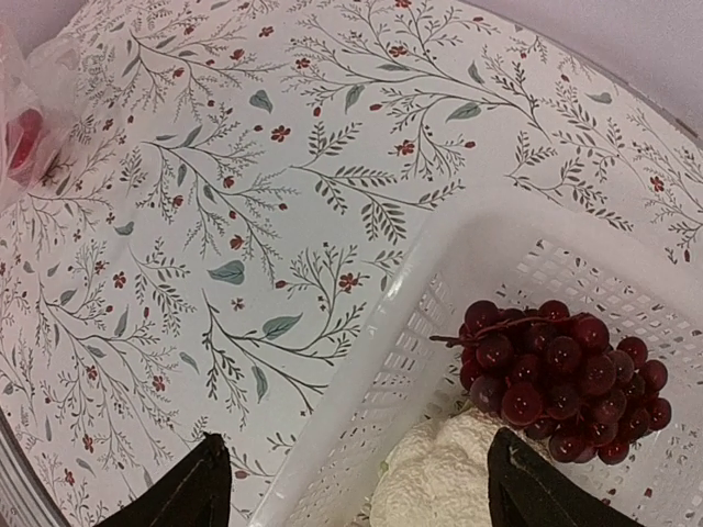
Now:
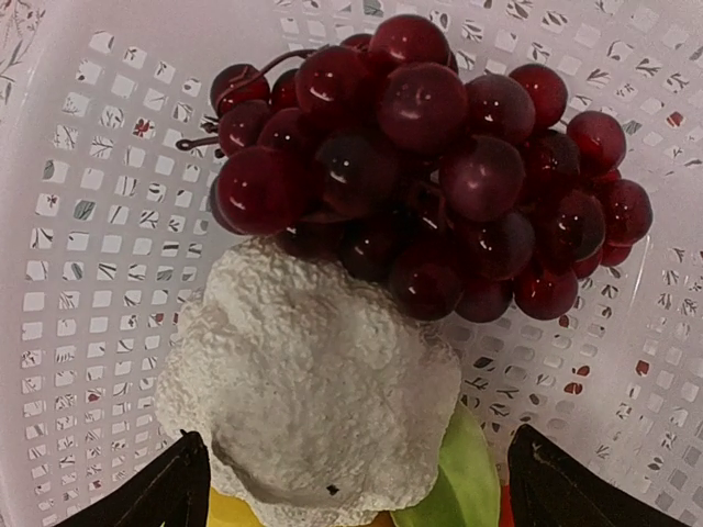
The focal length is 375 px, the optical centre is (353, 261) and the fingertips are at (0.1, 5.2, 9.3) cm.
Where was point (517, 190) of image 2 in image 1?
[621, 414]
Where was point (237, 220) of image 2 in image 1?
[513, 417]
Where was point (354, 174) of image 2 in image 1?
[565, 403]
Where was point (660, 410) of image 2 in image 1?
[656, 518]
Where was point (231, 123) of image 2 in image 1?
[489, 348]
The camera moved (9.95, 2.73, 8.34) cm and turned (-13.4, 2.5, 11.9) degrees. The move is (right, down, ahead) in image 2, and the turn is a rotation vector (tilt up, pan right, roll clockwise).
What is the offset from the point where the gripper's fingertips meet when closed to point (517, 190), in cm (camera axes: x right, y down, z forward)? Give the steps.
Match in image 1: (621, 414)
Lens distortion: too large to triangulate
Estimated depth ~ 7.7 cm
Right of the camera ~ 3.7 cm
Down from the camera ~ -1.6 cm
Offset = (right, down, depth) - fingertips = (3.7, -1.6, 7.7) - (0.1, 5.2, 9.3) = (3.6, -6.8, -1.6) cm
Between the fingers? no
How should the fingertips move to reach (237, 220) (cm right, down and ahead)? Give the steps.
Match in image 1: (513, 417)
Lens distortion: too large to triangulate
Estimated depth ~ 7.8 cm
Right of the camera = (x - centre x) * depth / focal length = (237 - 353) * 7.8 / 375 = -2.4 cm
Down from the camera = (y - centre y) * depth / focal length = (220 - 261) * 7.8 / 375 = -0.9 cm
Offset = (right, down, depth) - fingertips = (-2.4, -0.9, 7.8) - (0.1, 5.2, 9.3) = (-2.5, -6.1, -1.5) cm
Between the fingers? no
